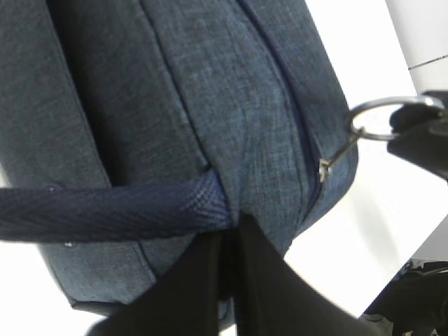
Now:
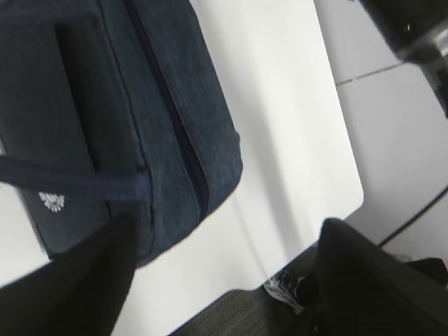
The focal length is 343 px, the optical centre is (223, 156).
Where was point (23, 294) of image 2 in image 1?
on the gripper
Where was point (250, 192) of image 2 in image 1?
hidden
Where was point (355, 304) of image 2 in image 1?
on the gripper
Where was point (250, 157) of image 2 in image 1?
hidden
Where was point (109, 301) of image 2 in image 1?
on the gripper
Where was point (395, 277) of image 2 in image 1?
on the gripper
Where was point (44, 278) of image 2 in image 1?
on the gripper
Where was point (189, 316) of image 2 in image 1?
out of view
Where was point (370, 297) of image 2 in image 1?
on the gripper
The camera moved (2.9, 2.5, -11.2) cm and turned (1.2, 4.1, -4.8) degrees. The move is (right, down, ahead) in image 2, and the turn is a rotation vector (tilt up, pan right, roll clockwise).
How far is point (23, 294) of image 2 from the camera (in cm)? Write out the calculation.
Same point in image 1: it moves with the camera, so can't triangulate
Depth by eye ~ 7.0 cm
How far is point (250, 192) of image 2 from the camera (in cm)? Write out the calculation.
Same point in image 1: hidden, so can't triangulate
Depth by eye ~ 54.8 cm
